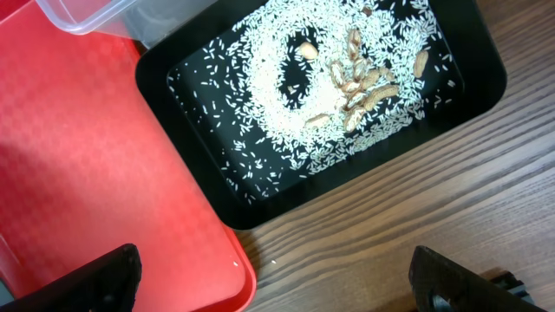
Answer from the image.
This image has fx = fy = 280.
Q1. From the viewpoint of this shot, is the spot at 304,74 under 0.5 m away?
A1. yep

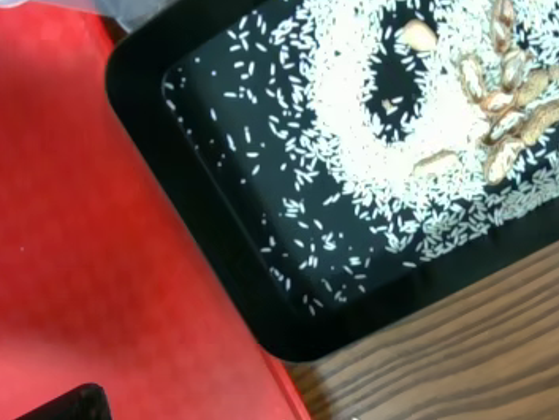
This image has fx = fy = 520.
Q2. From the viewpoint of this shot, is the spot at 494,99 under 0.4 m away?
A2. yep

